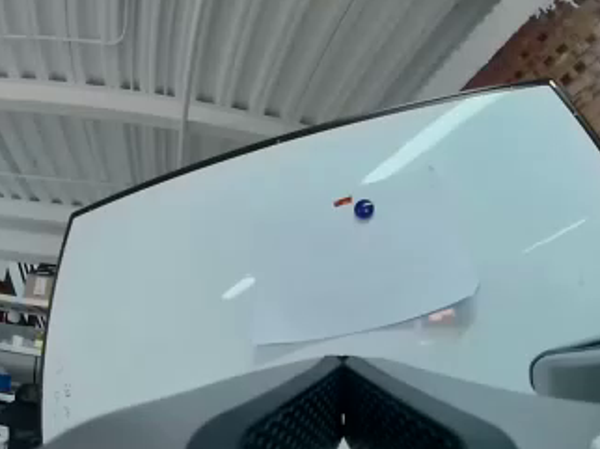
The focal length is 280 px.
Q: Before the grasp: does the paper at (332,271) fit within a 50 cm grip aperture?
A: Yes.
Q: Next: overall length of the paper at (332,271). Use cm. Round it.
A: 30
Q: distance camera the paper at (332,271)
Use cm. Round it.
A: 38
